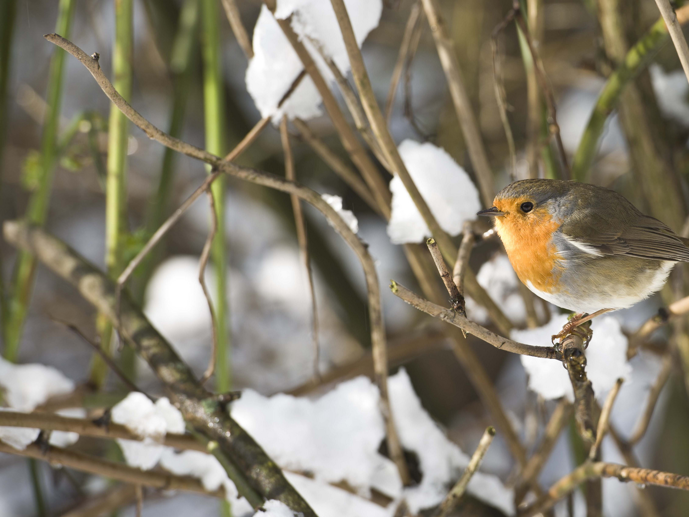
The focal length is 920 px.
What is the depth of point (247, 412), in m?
0.524
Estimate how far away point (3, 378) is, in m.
0.528
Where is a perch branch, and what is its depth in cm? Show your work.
Location: (472, 326)
Endpoints: (391, 289), (561, 359)
Size in the image = sqrt((561 - 391)**2 + (359 - 289)**2) = 184 px
Actual size ~ 7.4 cm
Depth = focal length * actual size / size in the image = 920 * 7.4 / 184 = 37.0 cm
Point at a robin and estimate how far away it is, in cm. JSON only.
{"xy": [589, 244], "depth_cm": 46.4}
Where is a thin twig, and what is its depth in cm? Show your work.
Location: (301, 238)
Endpoints: (284, 116), (318, 379)
Size in the image = sqrt((318 - 284)**2 + (379 - 116)**2) = 265 px
Actual size ~ 14.5 cm
Depth = focal length * actual size / size in the image = 920 * 14.5 / 265 = 50.3 cm
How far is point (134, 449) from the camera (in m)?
0.484
